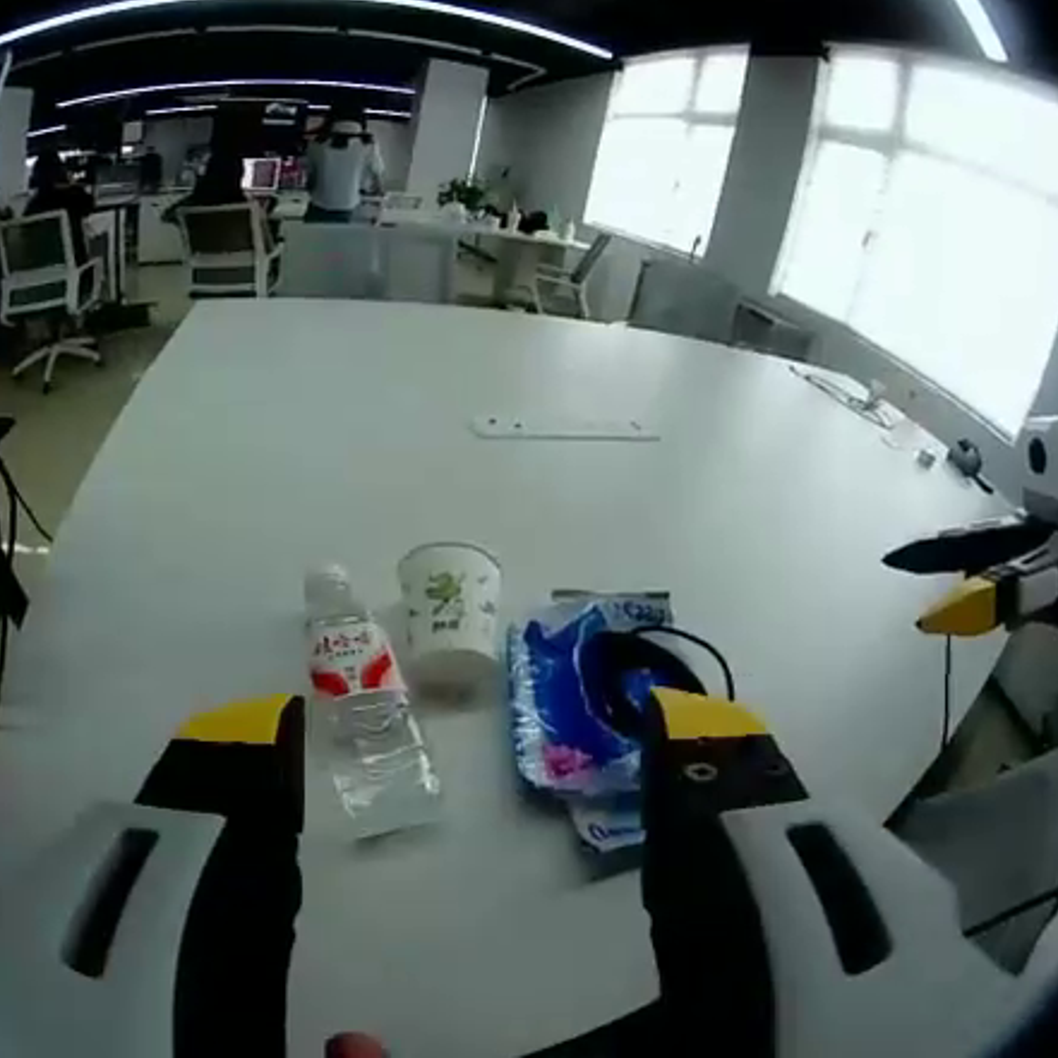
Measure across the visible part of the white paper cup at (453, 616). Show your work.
Physical size ≈ 5.7 cm
Endpoints: (406, 616), (497, 616)
Size in the image = 497 - 406 = 91 px
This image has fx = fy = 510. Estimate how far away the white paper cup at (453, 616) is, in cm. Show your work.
Depth = focal length * physical size / size in the image = 510 * 5.7 / 91 = 31.9 cm
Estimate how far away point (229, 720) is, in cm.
8.8
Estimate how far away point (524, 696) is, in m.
0.292
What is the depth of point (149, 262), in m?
4.185
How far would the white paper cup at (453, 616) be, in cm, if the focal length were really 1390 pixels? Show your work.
Depth = focal length * physical size / size in the image = 1390 * 5.7 / 91 = 87.1 cm
